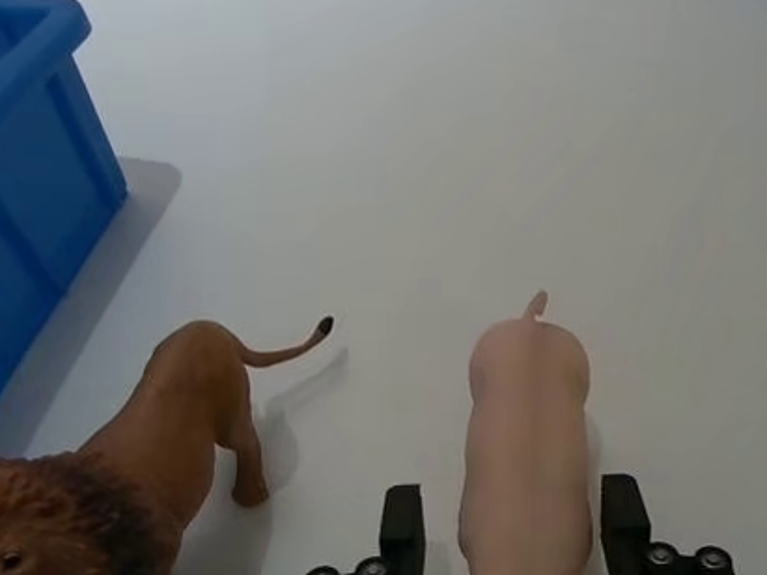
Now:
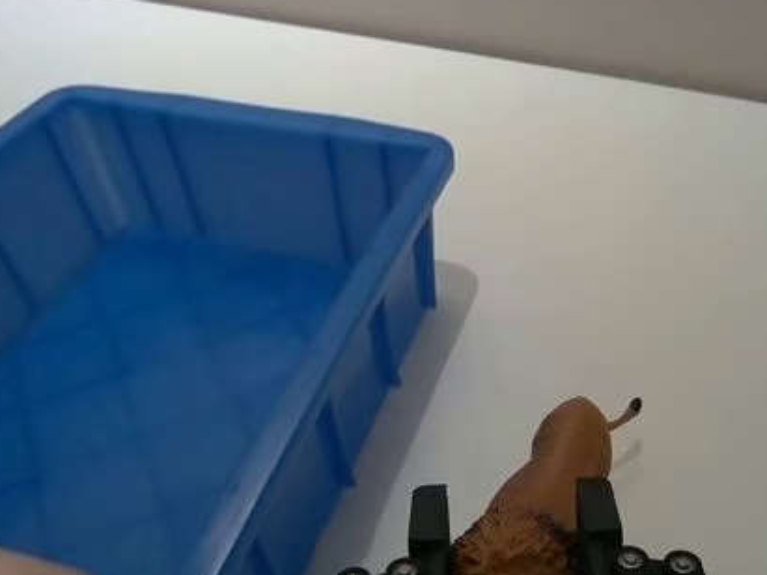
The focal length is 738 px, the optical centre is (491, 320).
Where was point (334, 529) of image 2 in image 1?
out of view
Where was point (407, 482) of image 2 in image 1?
[66, 398]
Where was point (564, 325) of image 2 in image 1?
[275, 210]
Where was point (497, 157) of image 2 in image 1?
[221, 48]
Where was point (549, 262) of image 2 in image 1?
[266, 147]
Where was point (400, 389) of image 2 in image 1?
[72, 299]
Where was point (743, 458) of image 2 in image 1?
[462, 320]
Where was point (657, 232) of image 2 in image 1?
[392, 104]
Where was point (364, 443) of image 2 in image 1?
[19, 363]
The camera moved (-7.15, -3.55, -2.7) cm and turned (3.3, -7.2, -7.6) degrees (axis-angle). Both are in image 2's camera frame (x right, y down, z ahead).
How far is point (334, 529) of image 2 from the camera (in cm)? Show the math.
In image 1: out of view, so can't triangulate
Depth: about 24.3 cm
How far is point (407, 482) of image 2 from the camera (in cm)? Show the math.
In image 1: (66, 398)
Lens distortion: small
With the camera's turn undone = (66, 398) rotated by (-3.3, 7.2, 7.6) degrees = (171, 387)
Shift in x = 171 - 407 = -236 px
Pixels from centre = 171 - 491 = -320 px
Depth = (focal length * move right - pixels from centre * move ahead) / shift = (738 * (-7.15) - (-320) * (-2.7)) / (-236) = (-5276.7 - 864) / (-236) = -6140.7 / (-236) = 26.0 cm
